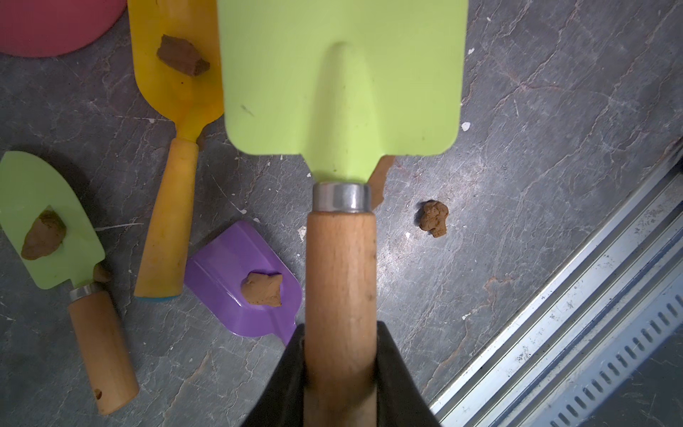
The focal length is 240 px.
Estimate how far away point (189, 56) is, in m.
0.170
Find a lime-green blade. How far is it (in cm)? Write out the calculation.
Position in the image: (342, 74)
Edge pixels: (223, 90), (461, 90)
Apparent span = 461 - 223 = 238 px
Physical span: about 7.1 cm
Distance from the camera = focal length * physical span / apparent span = 240 * 7.1 / 238 = 7.2 cm
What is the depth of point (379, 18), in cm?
6.4
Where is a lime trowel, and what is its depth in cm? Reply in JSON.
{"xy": [62, 267], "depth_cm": 18.5}
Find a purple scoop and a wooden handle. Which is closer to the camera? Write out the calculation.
Purple scoop: pixel (238, 254), depth: about 18.9 cm
Wooden handle: pixel (340, 344), depth: about 6.2 cm
Depths: 6.2 < 18.9
Answer: wooden handle
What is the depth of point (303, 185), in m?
0.195
